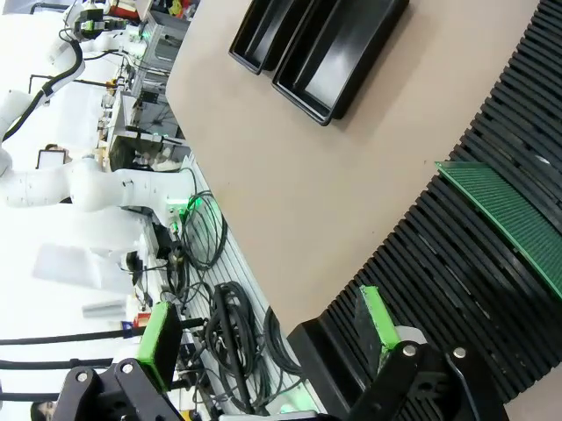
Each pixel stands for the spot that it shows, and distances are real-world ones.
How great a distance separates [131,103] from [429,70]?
118.34 inches

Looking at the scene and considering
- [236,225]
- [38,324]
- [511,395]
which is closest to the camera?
[511,395]

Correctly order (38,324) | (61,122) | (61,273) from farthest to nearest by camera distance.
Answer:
(61,122) > (38,324) > (61,273)

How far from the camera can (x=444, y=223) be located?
0.761 feet

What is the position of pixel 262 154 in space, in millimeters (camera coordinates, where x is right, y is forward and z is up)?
(-31, 467, 93)

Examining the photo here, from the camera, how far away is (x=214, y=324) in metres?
0.782

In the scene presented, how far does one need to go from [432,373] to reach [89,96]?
3041mm

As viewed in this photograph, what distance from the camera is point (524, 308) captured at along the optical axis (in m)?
0.172

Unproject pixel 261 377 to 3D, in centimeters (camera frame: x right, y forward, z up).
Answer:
(-4.9, 64.9, -36.0)

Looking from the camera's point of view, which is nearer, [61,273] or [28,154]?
[61,273]

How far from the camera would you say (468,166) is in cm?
19.2

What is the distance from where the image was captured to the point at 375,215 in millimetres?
308

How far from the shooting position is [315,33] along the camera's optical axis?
0.374 m

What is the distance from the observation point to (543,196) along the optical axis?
167 millimetres

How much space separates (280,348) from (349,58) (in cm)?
54.2

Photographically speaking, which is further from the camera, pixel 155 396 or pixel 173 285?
pixel 173 285

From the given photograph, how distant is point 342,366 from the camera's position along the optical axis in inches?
11.33

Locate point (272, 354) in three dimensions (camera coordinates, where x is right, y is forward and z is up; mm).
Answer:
(-22, 627, -291)

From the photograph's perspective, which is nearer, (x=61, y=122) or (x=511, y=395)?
(x=511, y=395)

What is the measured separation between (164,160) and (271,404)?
8.957ft

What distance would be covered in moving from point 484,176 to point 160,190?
0.906 meters

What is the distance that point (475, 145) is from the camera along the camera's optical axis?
212 millimetres

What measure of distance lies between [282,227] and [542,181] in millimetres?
313
